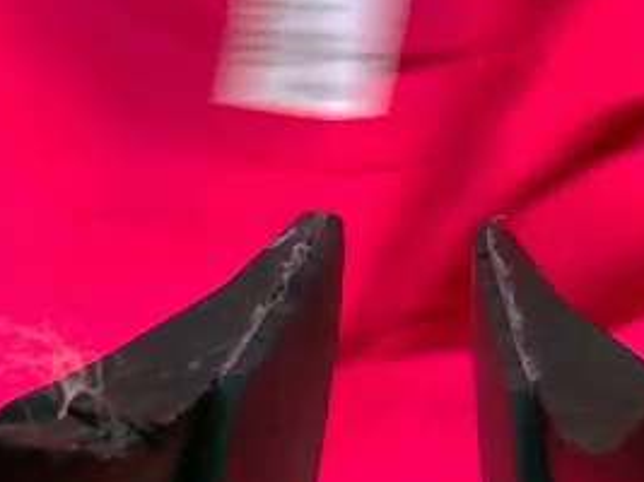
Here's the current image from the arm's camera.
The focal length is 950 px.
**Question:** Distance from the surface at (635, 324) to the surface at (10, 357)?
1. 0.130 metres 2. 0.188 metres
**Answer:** 1. 0.130 metres

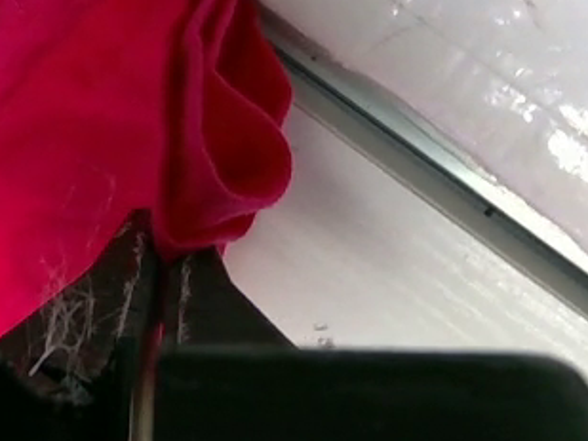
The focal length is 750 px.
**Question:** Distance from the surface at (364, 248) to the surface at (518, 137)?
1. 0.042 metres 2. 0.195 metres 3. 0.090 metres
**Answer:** 1. 0.042 metres

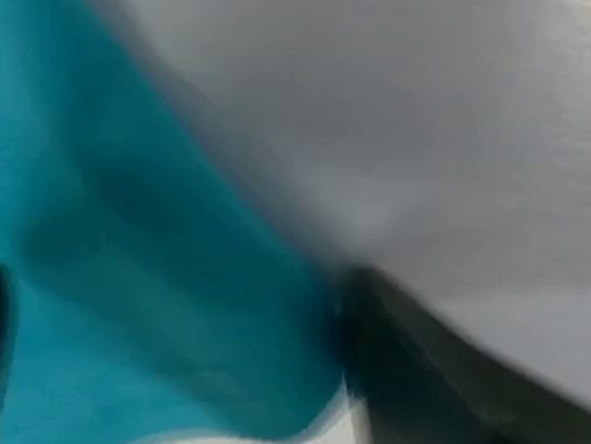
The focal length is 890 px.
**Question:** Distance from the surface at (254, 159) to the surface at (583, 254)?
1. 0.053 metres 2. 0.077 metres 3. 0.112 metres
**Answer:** 1. 0.053 metres

